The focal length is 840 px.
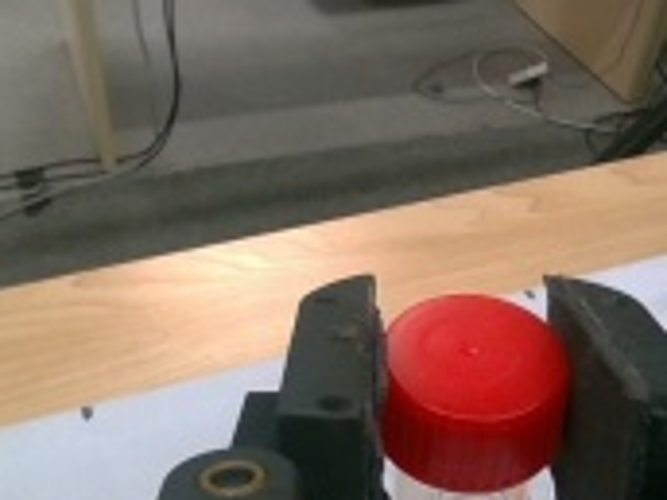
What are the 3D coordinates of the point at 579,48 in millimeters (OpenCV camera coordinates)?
(604, -488, 2086)

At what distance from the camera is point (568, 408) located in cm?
9.7

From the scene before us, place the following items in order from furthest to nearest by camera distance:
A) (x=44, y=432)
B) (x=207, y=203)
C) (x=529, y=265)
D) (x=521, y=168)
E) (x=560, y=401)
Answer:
1. (x=521, y=168)
2. (x=207, y=203)
3. (x=529, y=265)
4. (x=44, y=432)
5. (x=560, y=401)

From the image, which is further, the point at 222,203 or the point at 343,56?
the point at 343,56

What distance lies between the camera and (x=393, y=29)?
2210 millimetres

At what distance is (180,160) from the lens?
170.2 cm

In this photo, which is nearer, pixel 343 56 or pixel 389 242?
pixel 389 242

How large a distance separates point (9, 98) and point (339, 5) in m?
0.887

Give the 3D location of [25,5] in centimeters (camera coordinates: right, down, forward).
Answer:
(-77.2, -60.8, 223.2)

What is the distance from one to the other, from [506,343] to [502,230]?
364 millimetres

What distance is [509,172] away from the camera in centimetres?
172.3

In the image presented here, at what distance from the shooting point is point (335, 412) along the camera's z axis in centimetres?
7.6

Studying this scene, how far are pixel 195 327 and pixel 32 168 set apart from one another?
4.548 feet

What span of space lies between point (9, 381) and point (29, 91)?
66.04 inches

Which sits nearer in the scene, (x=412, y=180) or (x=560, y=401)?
(x=560, y=401)

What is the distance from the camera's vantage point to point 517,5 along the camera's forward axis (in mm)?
2361

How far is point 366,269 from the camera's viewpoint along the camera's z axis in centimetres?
42.7

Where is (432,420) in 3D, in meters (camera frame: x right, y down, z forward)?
(0.011, 0.019, 0.091)

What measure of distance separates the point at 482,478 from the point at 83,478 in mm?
239

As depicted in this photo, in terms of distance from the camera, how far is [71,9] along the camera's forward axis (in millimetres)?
1527

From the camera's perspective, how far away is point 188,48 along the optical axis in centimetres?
207.1

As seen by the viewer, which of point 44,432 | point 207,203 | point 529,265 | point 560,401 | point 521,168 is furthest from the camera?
point 521,168

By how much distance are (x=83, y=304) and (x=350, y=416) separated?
34.3 cm
